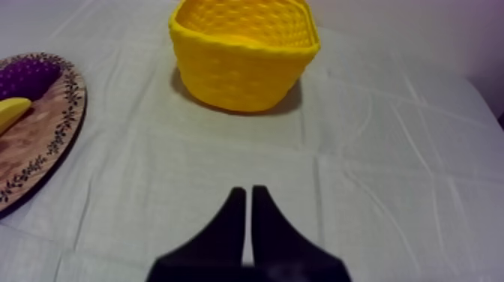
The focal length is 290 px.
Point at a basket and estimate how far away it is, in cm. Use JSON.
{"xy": [240, 75], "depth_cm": 31.5}
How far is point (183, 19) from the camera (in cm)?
35.4
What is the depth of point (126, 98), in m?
0.350
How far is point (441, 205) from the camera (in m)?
0.343
